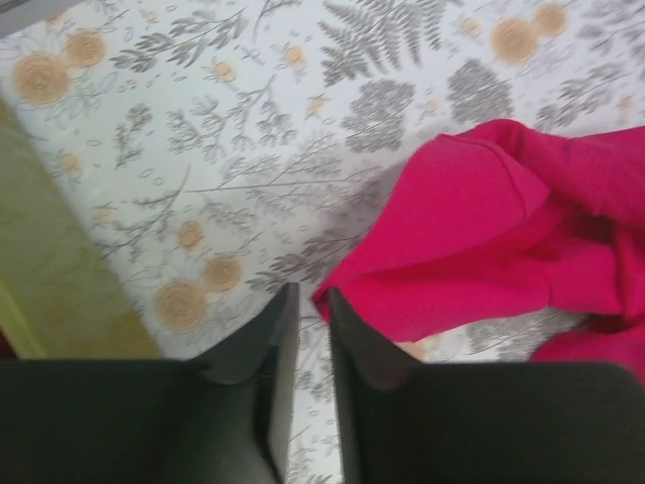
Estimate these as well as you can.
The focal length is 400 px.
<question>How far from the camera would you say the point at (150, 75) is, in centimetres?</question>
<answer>30.6 centimetres.</answer>
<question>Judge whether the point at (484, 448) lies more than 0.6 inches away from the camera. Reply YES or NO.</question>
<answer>YES.</answer>
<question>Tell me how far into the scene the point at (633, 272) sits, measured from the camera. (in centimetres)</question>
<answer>28.6 centimetres.</answer>
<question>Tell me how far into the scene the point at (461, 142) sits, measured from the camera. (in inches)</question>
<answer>9.6 inches.</answer>
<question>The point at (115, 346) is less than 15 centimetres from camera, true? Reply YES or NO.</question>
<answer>NO.</answer>
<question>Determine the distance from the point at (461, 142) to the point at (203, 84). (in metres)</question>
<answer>0.201 metres.</answer>
